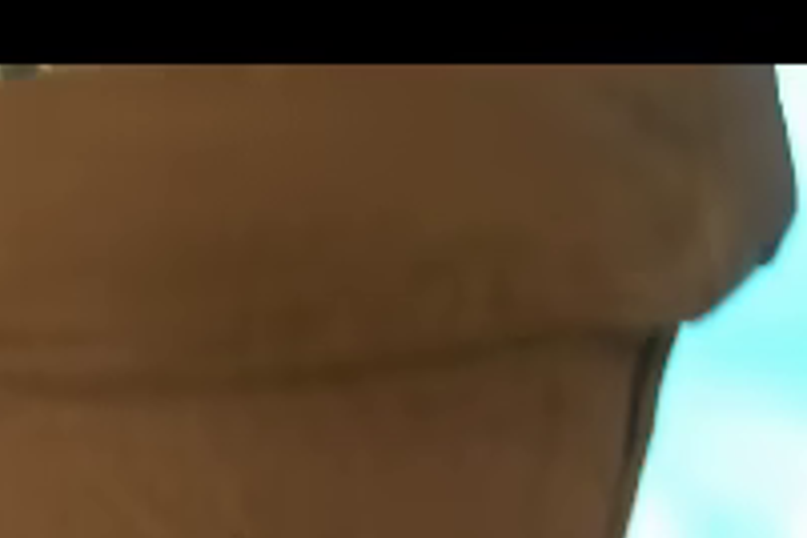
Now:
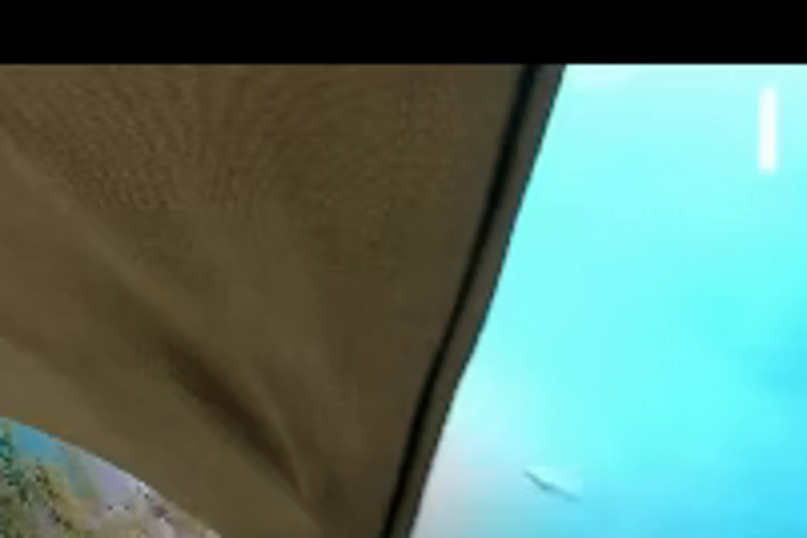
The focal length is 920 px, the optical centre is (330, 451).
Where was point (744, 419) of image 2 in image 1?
out of view
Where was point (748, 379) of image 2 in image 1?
out of view
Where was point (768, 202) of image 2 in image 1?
out of view
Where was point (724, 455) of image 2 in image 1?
out of view
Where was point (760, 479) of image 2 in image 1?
out of view
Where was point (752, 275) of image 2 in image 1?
out of view
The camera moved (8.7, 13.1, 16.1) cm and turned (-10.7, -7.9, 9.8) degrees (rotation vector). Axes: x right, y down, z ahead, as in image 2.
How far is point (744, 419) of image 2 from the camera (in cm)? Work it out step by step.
Match in image 1: out of view, so can't triangulate
Depth by eye ≈ 16.8 cm
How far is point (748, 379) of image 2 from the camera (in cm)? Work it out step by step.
Match in image 1: out of view, so can't triangulate
Depth by eye ≈ 16.4 cm
